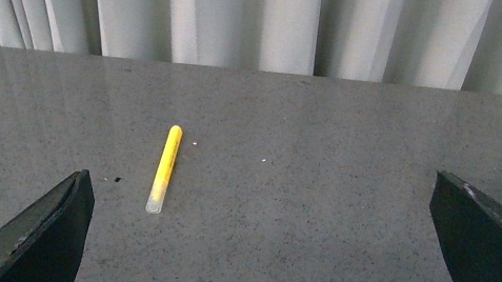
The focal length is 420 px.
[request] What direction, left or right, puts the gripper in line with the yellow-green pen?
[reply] left
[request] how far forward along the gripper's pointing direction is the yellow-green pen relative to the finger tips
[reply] approx. 237 millimetres
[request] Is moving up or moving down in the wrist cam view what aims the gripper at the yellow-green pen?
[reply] down
